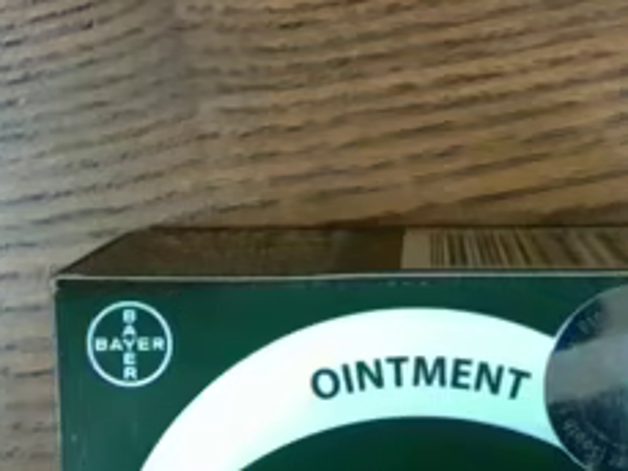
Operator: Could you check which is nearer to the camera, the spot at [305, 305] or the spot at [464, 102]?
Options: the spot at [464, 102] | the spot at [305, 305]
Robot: the spot at [305, 305]
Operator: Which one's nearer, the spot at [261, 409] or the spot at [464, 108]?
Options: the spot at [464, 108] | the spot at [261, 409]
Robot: the spot at [261, 409]
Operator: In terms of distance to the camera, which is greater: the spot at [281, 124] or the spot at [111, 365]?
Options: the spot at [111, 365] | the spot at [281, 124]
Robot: the spot at [281, 124]
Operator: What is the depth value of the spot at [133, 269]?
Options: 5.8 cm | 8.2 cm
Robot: 8.2 cm
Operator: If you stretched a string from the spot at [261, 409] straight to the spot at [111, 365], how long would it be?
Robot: 1.3 cm
